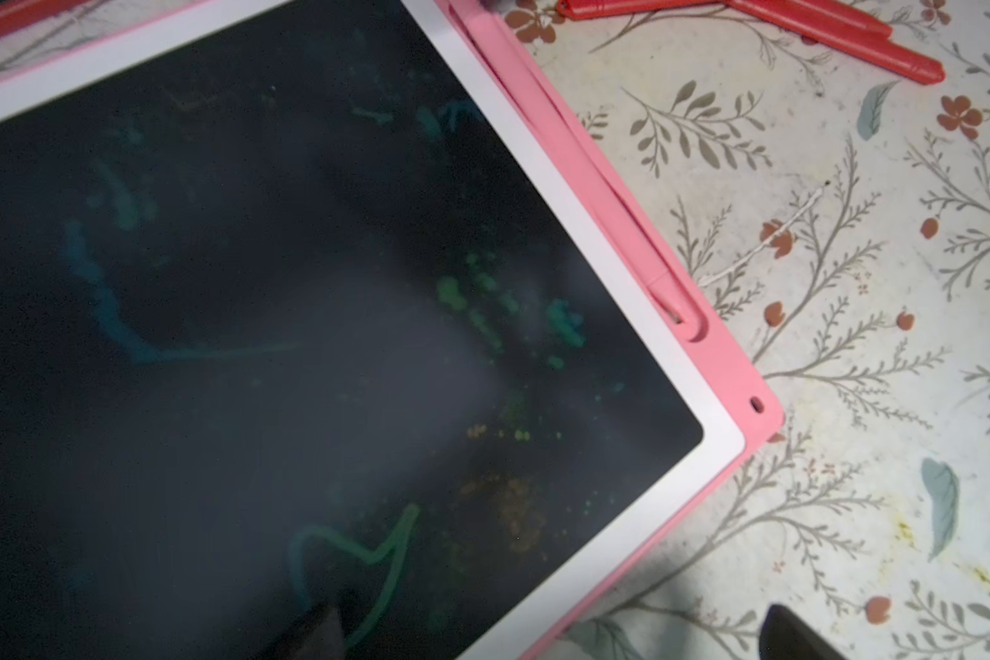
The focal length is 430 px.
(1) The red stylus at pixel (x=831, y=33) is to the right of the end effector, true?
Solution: yes
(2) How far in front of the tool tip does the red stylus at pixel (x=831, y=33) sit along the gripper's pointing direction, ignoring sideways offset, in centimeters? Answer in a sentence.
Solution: The approach depth from the fingertips to the red stylus at pixel (x=831, y=33) is about 13cm.
